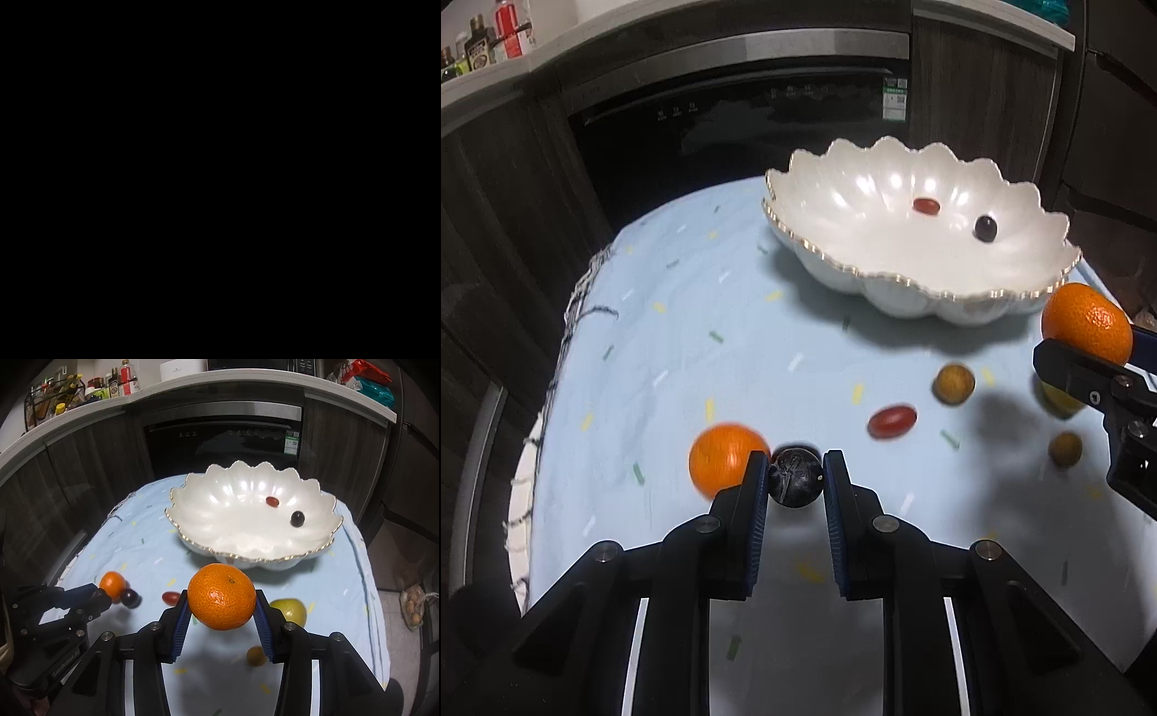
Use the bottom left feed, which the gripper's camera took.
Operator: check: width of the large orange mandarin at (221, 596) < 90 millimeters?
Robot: Yes
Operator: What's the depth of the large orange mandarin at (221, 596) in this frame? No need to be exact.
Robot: 92 millimeters
